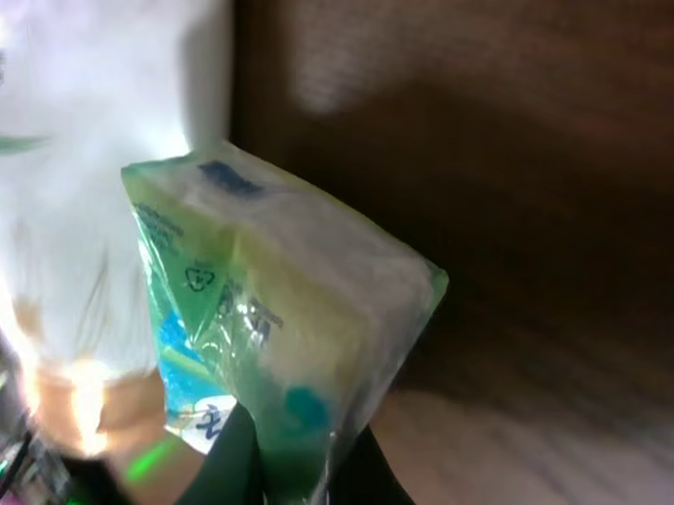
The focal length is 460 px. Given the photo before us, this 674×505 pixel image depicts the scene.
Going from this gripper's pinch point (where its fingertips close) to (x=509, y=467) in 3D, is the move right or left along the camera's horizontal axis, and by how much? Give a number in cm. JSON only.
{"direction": "right", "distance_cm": 4.1}

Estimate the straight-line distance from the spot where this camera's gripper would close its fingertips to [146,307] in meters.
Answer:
0.042

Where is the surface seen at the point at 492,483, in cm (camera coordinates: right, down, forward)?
(2.9, 4.4, 9.0)

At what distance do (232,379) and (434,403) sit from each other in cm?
4.1

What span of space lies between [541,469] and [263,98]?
8.5 cm

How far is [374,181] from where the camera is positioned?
8.2 centimetres

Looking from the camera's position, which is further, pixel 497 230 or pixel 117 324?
pixel 117 324

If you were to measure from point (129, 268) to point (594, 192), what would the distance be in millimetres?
88

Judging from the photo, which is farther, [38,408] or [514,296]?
[38,408]

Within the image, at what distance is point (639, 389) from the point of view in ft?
0.216

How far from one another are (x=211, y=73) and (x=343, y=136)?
3.0cm

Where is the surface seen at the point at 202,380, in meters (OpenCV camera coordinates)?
(-0.027, 0.026, 0.089)

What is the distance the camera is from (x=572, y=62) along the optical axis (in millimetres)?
57

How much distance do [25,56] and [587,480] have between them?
0.389 feet

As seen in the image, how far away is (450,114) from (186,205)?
4.3 cm

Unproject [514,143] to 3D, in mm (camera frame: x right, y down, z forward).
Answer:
(24, -15, 64)

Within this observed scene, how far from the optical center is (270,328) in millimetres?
67

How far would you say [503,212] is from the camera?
69 millimetres

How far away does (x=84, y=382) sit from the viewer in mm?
105

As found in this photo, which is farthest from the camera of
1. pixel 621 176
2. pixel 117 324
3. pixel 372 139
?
pixel 117 324

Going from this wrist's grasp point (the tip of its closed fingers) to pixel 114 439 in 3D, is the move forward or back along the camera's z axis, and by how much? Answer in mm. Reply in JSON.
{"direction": "forward", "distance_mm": 20}

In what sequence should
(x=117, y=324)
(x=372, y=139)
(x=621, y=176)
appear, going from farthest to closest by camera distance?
(x=117, y=324) > (x=372, y=139) > (x=621, y=176)

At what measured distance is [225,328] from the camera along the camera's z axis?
0.238ft

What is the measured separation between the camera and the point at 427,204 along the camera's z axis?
7.6 centimetres

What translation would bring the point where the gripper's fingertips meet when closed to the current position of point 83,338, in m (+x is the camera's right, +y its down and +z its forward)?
(-0.049, -0.014, 0.006)

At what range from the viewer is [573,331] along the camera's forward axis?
0.226ft

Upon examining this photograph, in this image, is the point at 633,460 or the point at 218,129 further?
the point at 218,129
